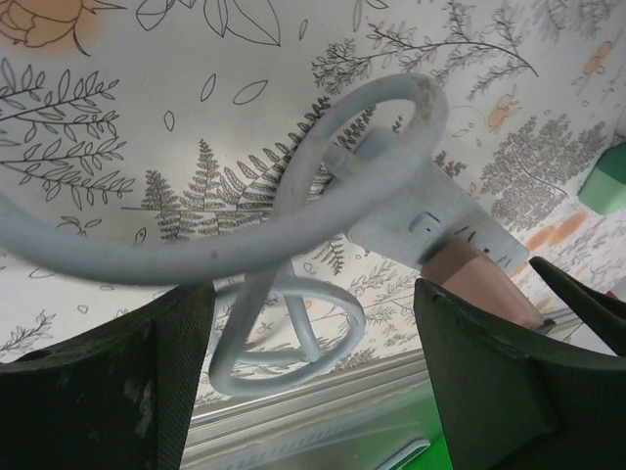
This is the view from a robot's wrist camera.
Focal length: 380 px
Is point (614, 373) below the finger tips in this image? yes
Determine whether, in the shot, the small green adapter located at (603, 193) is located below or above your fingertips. above
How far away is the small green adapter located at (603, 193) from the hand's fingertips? 10.1 inches
